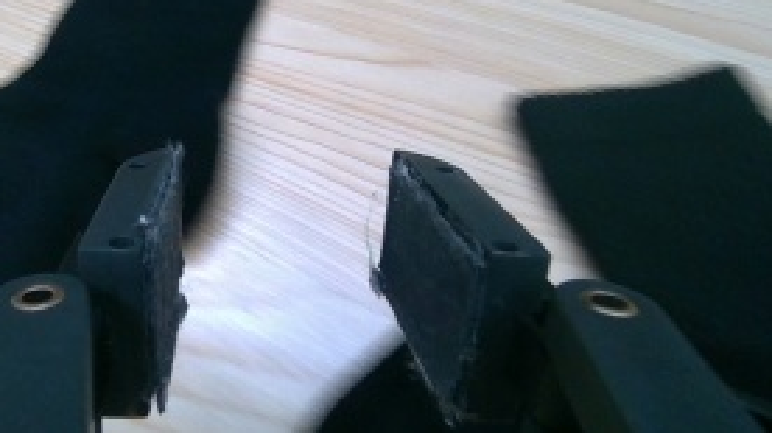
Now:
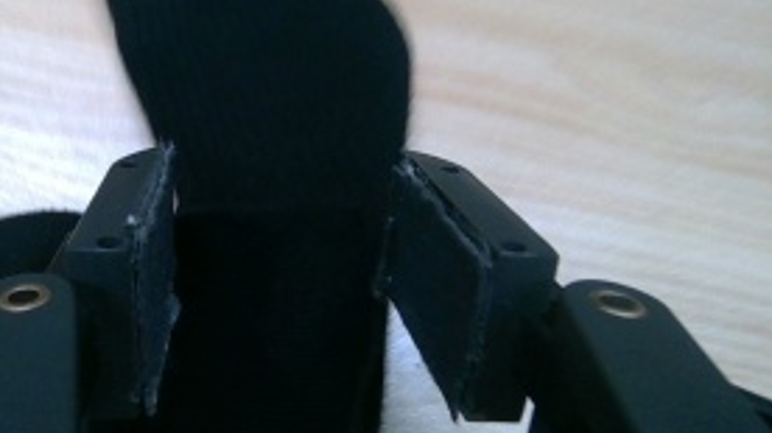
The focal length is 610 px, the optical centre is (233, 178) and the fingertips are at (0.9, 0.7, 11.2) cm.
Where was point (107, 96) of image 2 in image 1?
[528, 214]
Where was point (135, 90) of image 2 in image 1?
[563, 214]
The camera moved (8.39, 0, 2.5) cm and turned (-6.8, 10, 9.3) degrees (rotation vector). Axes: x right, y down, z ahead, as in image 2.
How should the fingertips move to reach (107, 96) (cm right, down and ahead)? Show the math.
Same point in image 1: (528, 214)
Lens distortion: small
Without the rotation = (528, 214) rotated by (6.8, -10, -9.3) degrees = (403, 105)
Shift in x = 403 - 107 = 296 px
Pixels from centre = 403 - 233 = 170 px
Depth = (focal length × move right - pixels from centre × move ahead) / shift = (610 × 8.39 - 170 × 2.5) / 296 = (5117.9 - 425) / 296 = 4692.9 / 296 = 15.9 cm
Right of the camera = (x - centre x) × depth / focal length = (107 - 233) × 15.9 / 610 = -3.3 cm
Down from the camera = (y - centre y) × depth / focal length = (96 - 178) × 15.9 / 610 = -2.1 cm
From the fingertips = (right, down, depth) - fingertips = (-3.3, -2.1, 15.9) - (0.9, 0.7, 11.2) = (-4.2, -2.8, 4.7) cm
Between the fingers? no
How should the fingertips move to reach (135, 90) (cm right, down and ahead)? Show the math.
Same point in image 1: (563, 214)
Lens distortion: small
Without the rotation = (563, 214) rotated by (6.8, -10, -9.3) degrees = (433, 100)
Shift in x = 433 - 135 = 298 px
Pixels from centre = 433 - 233 = 200 px
Depth = (focal length × move right - pixels from centre × move ahead) / shift = (610 × 8.39 - 200 × 2.5) / 298 = (5117.9 - 500) / 298 = 4617.9 / 298 = 15.5 cm
Right of the camera = (x - centre x) × depth / focal length = (135 - 233) × 15.5 / 610 = -2.5 cm
Down from the camera = (y - centre y) × depth / focal length = (90 - 178) × 15.5 / 610 = -2.2 cm
From the fingertips = (right, down, depth) - fingertips = (-2.5, -2.2, 15.5) - (0.9, 0.7, 11.2) = (-3.4, -2.9, 4.3) cm
Between the fingers? no
